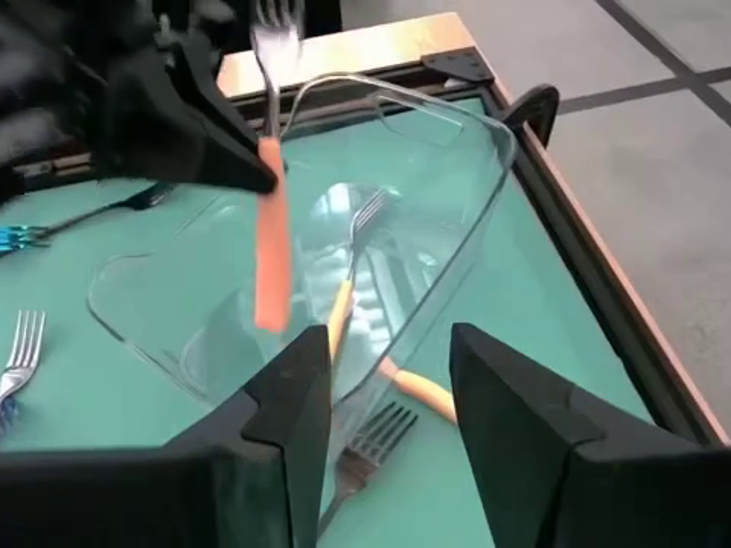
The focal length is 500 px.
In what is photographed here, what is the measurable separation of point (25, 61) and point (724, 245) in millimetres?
1689

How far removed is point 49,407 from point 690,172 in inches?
71.64

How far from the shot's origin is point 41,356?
373mm

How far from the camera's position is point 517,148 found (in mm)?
460

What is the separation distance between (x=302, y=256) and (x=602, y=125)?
1.687 metres

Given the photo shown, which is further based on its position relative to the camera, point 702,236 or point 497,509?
point 702,236

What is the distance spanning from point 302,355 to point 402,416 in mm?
255

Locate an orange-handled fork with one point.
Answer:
(268, 229)

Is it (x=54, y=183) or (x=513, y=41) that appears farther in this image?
(x=513, y=41)

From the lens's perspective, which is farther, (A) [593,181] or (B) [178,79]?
(A) [593,181]

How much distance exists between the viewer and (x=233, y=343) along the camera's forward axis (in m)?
0.369

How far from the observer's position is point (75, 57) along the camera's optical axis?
185 mm

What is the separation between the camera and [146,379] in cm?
35.6

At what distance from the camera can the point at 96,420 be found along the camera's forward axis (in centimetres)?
33.9

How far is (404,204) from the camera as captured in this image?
1.441 feet

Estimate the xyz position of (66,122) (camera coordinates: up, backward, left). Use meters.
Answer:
(0.060, -0.189, 0.119)

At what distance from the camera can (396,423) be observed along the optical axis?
32.2 cm

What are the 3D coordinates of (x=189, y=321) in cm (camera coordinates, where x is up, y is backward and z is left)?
(-3.8, -38.3, 13.9)
